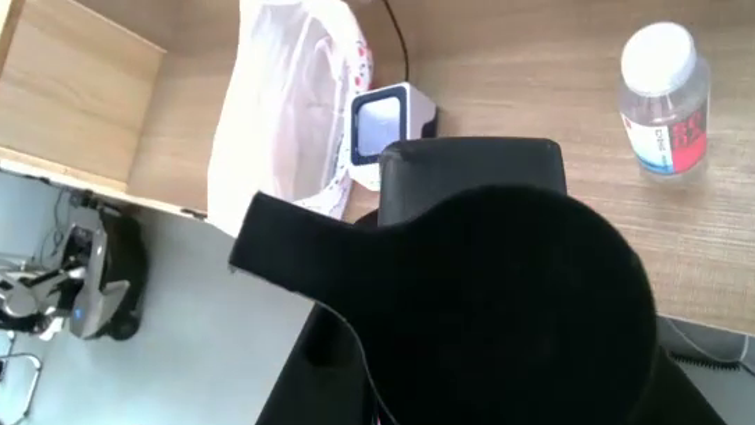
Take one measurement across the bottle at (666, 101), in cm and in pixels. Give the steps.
Real span ≈ 5.5 cm
Edge pixels: (620, 99), (707, 103)
Span in pixels = √((707 - 620)² + (103 - 99)²) = 87 px
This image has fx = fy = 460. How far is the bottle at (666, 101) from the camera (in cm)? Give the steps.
Distance = focal length · real span / span in pixels = 460 · 5.5 / 87 = 29.1 cm
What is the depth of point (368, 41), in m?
0.69
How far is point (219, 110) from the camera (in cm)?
86.0
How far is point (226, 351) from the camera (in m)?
1.77
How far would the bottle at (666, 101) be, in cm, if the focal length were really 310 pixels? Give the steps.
Distance = focal length · real span / span in pixels = 310 · 5.5 / 87 = 19.6 cm
